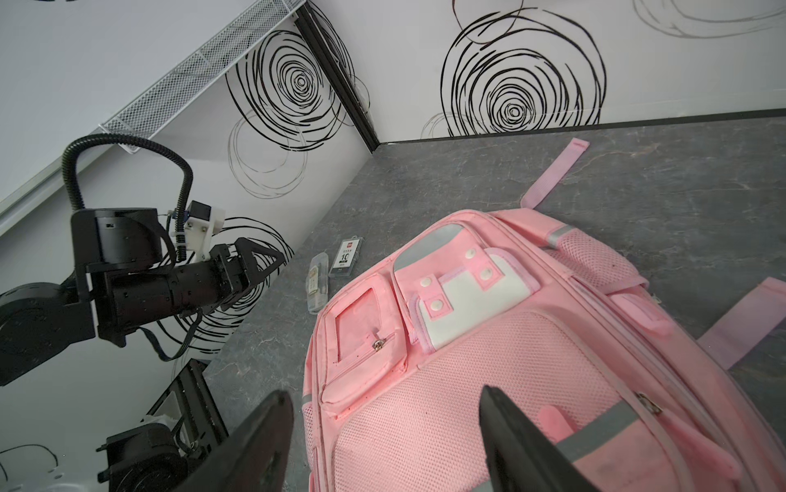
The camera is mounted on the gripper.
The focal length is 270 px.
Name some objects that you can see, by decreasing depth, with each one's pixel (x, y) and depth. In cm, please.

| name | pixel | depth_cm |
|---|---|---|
| clear plastic case | [316, 284] | 55.1 |
| pink backpack | [523, 303] | 24.7 |

